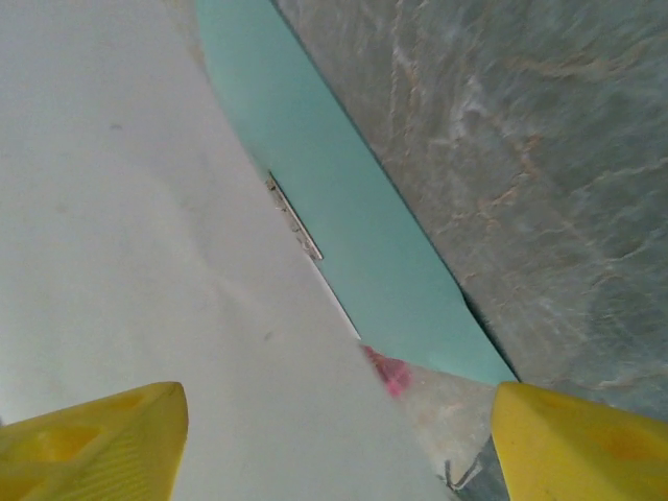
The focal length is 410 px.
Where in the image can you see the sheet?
(125,261)

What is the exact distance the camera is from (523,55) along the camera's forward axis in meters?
0.093

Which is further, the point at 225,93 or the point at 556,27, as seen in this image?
the point at 225,93

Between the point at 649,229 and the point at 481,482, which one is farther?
the point at 481,482

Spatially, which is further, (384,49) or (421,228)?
(421,228)

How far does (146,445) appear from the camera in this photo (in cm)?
7.5

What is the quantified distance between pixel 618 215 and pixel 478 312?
0.096 m

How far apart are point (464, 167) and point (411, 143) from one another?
0.027 metres

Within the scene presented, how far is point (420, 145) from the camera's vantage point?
15.0 cm

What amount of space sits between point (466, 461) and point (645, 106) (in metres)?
0.366

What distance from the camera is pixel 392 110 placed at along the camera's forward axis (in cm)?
15.3

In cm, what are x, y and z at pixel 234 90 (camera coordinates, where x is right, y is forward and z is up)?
(-8.7, 34.2, 13.2)

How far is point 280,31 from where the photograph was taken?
0.198 m

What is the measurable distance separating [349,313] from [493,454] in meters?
0.210

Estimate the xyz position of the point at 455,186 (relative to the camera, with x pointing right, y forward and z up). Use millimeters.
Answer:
(42, 145, 22)

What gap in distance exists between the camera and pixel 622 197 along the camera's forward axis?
0.300 feet

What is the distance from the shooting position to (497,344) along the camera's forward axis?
7.28 inches

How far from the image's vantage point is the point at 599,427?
7.1 centimetres
